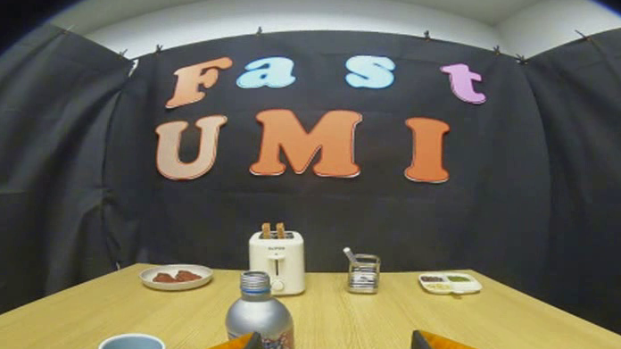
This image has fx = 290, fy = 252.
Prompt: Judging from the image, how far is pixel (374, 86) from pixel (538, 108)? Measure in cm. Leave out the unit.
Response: 76.0

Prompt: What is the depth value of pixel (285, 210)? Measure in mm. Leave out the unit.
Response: 989

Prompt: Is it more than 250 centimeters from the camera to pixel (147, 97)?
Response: Nope.

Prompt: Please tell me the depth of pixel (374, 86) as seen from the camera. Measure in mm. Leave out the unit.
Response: 1051

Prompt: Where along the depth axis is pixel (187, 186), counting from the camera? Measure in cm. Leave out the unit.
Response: 106.3

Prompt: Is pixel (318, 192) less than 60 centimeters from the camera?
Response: Nope.

